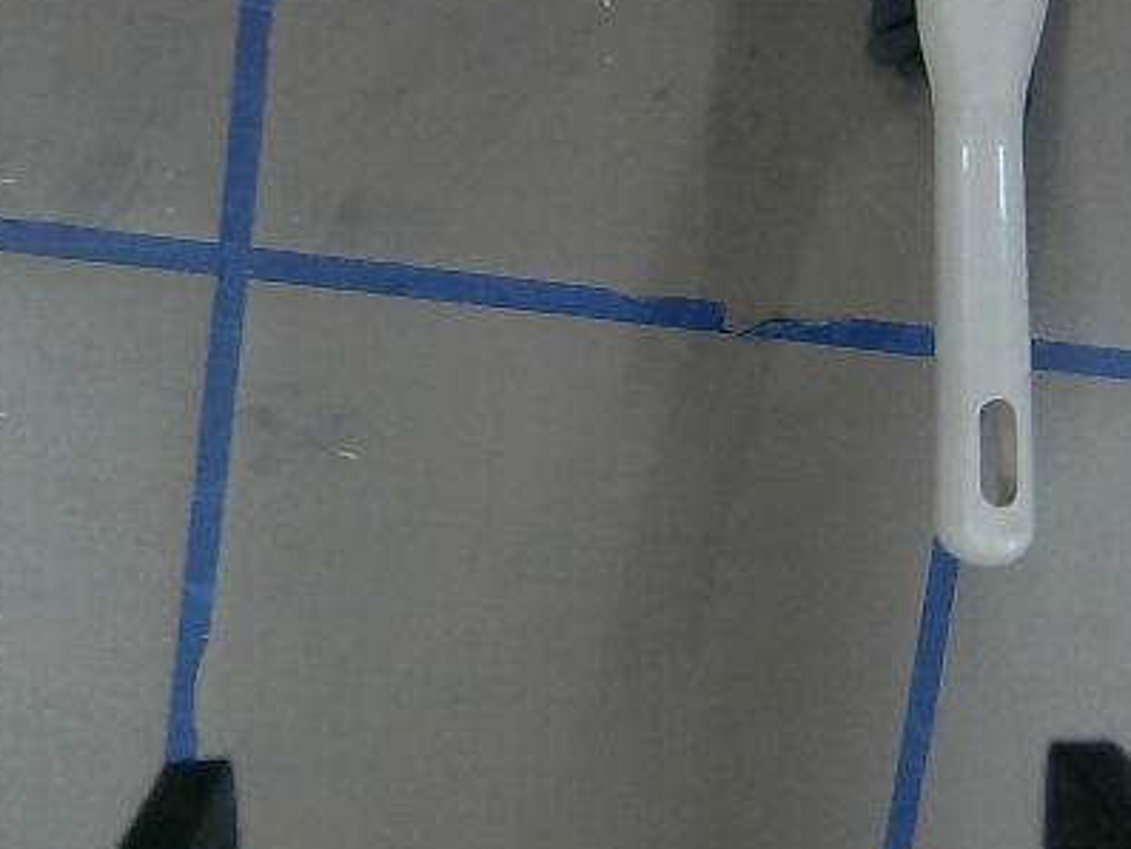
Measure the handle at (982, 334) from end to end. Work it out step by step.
Physical size ≈ 12.1 cm
Endpoints: (978, 106), (987, 562)
Size in the image = sqrt((987 - 978)^2 + (562 - 106)^2) = 456 px
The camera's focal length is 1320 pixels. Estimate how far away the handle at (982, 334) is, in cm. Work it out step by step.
Depth = focal length * physical size / size in the image = 1320 * 12.1 / 456 = 35.0 cm
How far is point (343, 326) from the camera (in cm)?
40.5
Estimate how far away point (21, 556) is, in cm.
40.4
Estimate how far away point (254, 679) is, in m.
0.41
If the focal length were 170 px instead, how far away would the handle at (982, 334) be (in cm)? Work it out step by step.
Depth = focal length * physical size / size in the image = 170 * 12.1 / 456 = 4.5 cm
